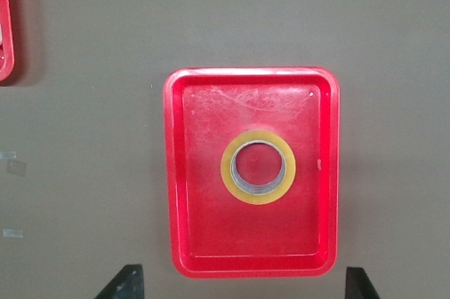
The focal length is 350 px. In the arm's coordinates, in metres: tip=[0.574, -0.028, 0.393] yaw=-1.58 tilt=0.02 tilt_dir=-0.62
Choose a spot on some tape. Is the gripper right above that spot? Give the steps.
Tape: at (252, 193)
Going straight down, the gripper lands at: (259, 162)
Gap right in the image ~ -0.011 m
Gap up in the image ~ -0.039 m
Image right, in the arm's axes = (cos(yaw), sin(yaw)) = (cos(-1.58), sin(-1.58)) = (-0.009, -1.000)
Image up, in the arm's axes = (-sin(yaw), cos(yaw)) = (1.000, -0.009)
Move = gap right * image right + gap up * image up = -0.011 * (-0.009, -1.000) + (-0.039) * (1.000, -0.009) = (-0.039, 0.011) m
New position = tip + move = (0.574, -0.028) + (-0.039, 0.011) = (0.535, -0.017) m
Length of the move = sqrt((-0.039)**2 + 0.011**2) = 0.041 m
Lined up (within 0.02 m)? 0.041 >= 0.02, so no
